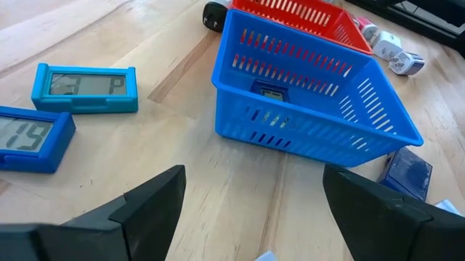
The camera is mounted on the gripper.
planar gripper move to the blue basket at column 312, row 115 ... Right: 3.9 centimetres, up: 1.5 centimetres
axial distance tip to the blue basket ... 4.6 centimetres
